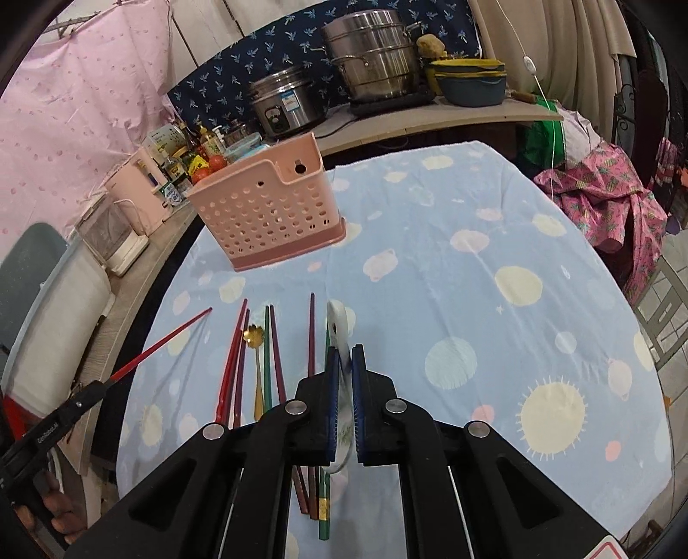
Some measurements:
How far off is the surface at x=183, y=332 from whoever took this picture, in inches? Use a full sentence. The camera is separated from the surface at x=183, y=332 by 13.7 inches.
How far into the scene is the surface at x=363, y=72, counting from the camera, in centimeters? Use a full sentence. Measured from the camera, the surface at x=363, y=72 is 61.0 centimeters away.
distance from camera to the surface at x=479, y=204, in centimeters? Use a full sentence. Seen from the camera, the surface at x=479, y=204 lies at a depth of 33.0 centimeters.
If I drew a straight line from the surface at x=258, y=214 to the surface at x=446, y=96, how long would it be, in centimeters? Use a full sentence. As the crow flies, the surface at x=258, y=214 to the surface at x=446, y=96 is 72.2 centimeters.
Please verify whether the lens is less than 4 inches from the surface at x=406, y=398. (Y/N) N
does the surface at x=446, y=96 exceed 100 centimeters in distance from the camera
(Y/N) N
